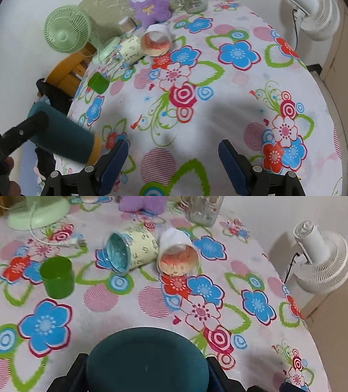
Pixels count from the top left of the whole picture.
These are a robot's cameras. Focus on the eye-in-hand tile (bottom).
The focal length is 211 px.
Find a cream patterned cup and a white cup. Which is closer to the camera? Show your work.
Cream patterned cup: pixel (130, 251), depth ~ 31.4 cm
White cup: pixel (178, 255), depth ~ 40.7 cm
Depths: 31.4 < 40.7
Closer: cream patterned cup
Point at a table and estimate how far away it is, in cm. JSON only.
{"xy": [109, 304], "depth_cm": 31.7}
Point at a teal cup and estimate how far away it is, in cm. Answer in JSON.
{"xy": [147, 378], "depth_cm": 9.3}
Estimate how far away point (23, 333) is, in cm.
26.5
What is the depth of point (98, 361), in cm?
10.0
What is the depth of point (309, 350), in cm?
31.1
